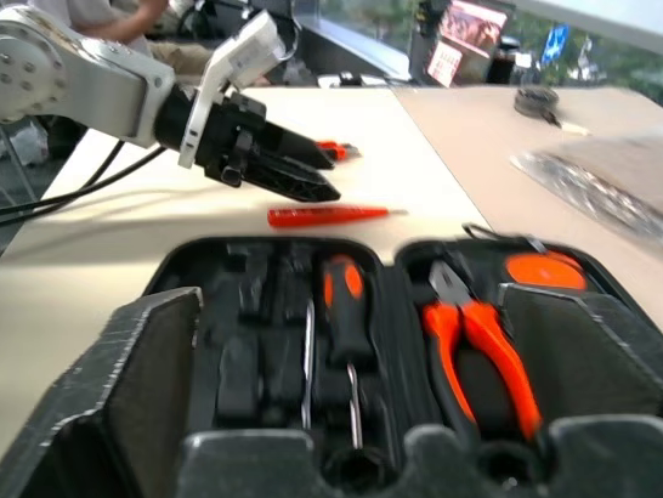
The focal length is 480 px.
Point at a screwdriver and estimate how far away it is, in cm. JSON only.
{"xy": [343, 276], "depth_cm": 30.3}
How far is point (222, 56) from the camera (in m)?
0.319
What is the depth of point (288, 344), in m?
0.274
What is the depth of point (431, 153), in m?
0.556
